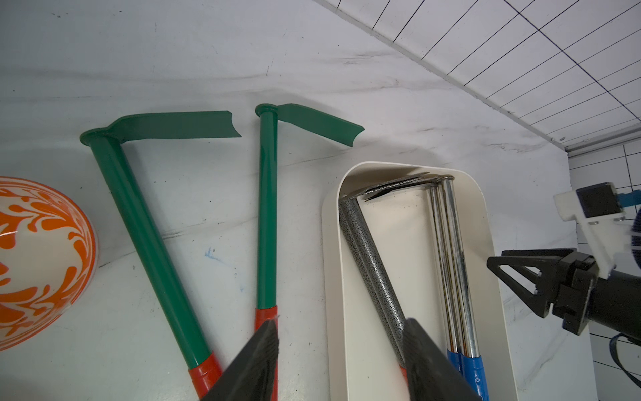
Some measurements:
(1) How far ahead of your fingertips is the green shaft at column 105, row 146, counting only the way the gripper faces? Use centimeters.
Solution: Estimated 14.9 cm.
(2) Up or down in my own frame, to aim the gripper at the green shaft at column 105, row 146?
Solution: It's up.
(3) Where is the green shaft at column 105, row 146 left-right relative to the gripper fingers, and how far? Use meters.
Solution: It comes to 0.213 m to the left.
